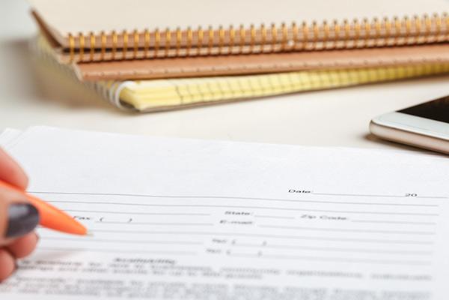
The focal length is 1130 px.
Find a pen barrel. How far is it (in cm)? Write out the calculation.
Location: (56, 218)
Edge pixels: (28, 197), (84, 235)
Apparent span = √((84 − 28)² + (235 − 197)²) = 68 px
Real span ≈ 2.7 cm
Distance = focal length × real span / apparent span = 1130 × 2.7 / 68 = 44.9 cm
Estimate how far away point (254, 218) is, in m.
0.499
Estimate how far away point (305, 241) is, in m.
0.477
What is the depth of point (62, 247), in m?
0.479
